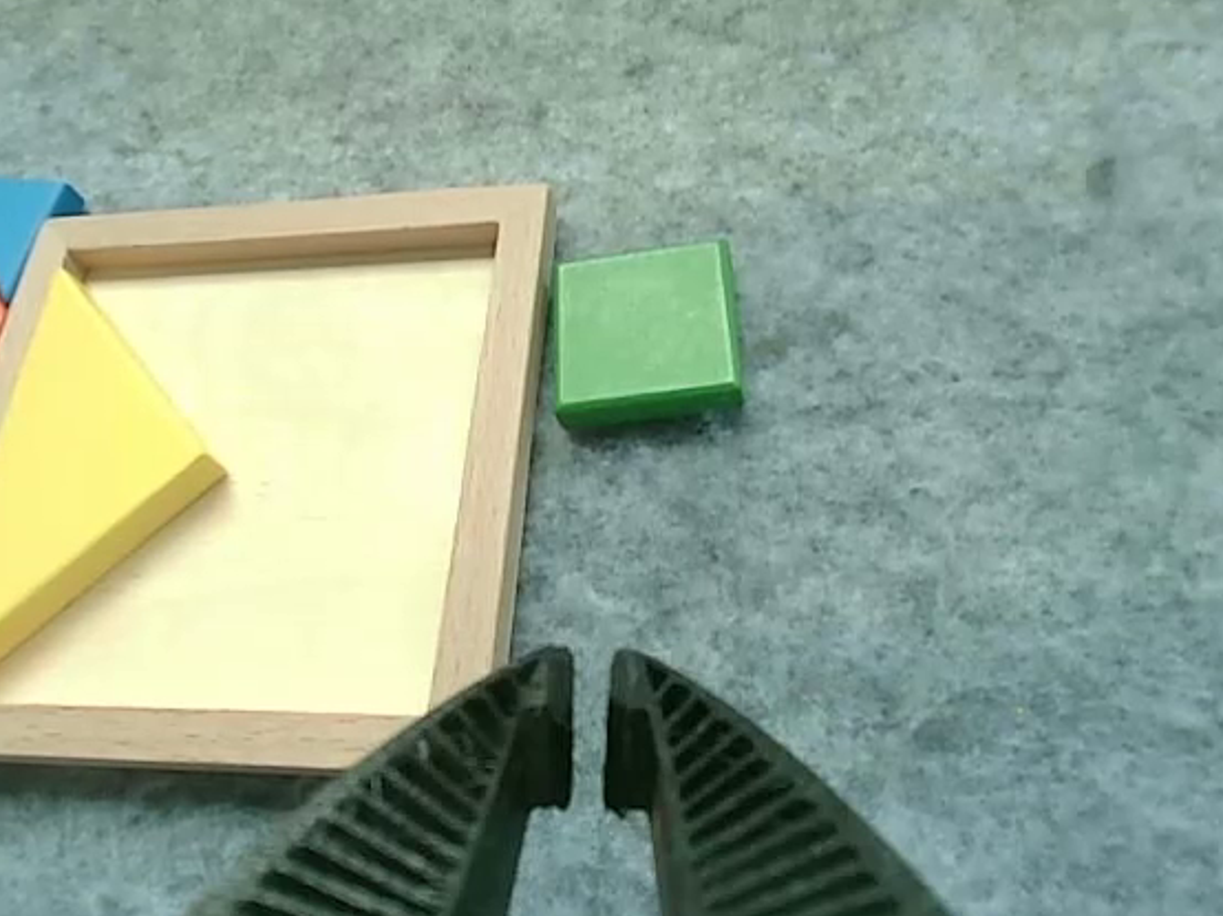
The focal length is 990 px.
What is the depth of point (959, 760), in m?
0.155
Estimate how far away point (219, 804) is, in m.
0.173
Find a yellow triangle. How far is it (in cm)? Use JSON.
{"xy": [56, 475], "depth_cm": 19.5}
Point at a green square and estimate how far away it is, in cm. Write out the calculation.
Pixel: (650, 332)
Edge pixels: (555, 349), (737, 325)
Size in the image = √((737 - 555)² + (349 - 325)²) = 184 px
Real size ≈ 3.4 cm
Depth = focal length × real size / size in the image = 990 × 3.4 / 184 = 18.3 cm
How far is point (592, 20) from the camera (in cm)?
23.9
